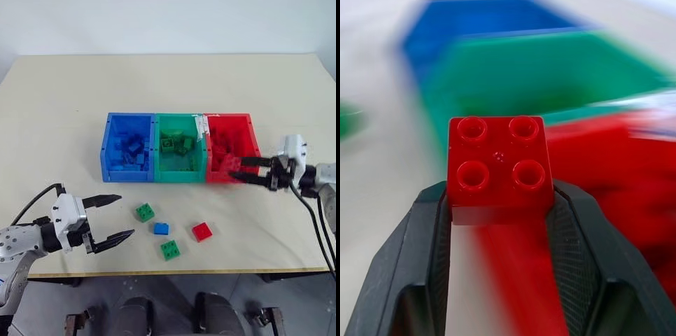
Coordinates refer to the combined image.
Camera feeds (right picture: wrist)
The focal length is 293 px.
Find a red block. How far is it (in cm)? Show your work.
Pixel: (499, 170)
Opposite edges: (499, 117), (500, 224)
Size in pixels = √((500 - 499)² + (224 - 117)²) = 107 px
True size ≈ 3.5 cm
Distance = focal length × true size / size in pixels = 293 × 3.5 / 107 = 9.6 cm
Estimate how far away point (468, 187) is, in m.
0.085
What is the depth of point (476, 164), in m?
0.087
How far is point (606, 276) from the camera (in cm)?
5.6
